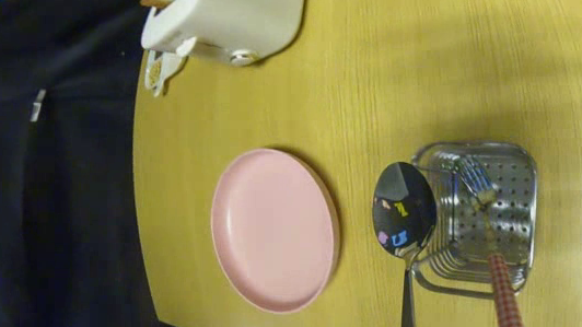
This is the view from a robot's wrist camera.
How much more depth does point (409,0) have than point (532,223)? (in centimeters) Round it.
12

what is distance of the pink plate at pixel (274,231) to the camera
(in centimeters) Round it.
43

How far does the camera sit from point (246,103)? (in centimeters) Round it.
49

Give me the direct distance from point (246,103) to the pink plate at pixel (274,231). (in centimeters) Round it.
20

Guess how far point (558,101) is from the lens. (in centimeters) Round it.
23

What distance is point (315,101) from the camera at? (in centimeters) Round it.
41

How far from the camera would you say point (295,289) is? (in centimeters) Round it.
40

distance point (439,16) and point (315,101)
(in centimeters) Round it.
17

